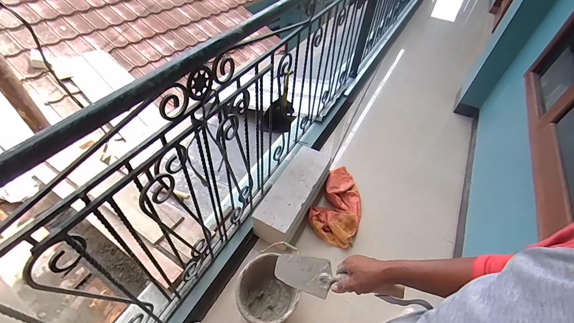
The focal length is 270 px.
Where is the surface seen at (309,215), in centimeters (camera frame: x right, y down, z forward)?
(12.7, 30.7, 156.7)

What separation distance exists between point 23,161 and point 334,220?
1.353m

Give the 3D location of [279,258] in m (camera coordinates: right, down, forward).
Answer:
(-0.018, 0.244, 0.690)

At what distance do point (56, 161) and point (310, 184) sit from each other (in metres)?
1.671

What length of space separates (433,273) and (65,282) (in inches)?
68.65

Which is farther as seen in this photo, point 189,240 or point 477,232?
point 477,232

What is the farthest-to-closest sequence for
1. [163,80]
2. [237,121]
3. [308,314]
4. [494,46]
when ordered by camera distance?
[494,46] → [308,314] → [237,121] → [163,80]

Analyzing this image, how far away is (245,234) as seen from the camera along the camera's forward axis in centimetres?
147.6

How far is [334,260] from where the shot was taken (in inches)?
55.65

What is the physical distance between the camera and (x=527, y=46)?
2.045 metres

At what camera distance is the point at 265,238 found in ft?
4.899

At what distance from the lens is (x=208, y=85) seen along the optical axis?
81.0 centimetres

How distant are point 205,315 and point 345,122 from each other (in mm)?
2106

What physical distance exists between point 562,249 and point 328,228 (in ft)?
4.405

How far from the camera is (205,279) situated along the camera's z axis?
4.256 ft

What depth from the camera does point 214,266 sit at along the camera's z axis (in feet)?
4.396

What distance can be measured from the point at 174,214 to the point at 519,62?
8.840 ft

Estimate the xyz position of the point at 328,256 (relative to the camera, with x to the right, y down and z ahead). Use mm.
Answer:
(217, 493, 1424)

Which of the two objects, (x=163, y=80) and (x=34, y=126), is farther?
(x=34, y=126)

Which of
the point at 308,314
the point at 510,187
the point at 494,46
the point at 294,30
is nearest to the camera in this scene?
the point at 294,30

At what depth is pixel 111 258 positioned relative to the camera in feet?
5.049

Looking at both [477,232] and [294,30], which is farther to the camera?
[477,232]

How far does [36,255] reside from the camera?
538 mm
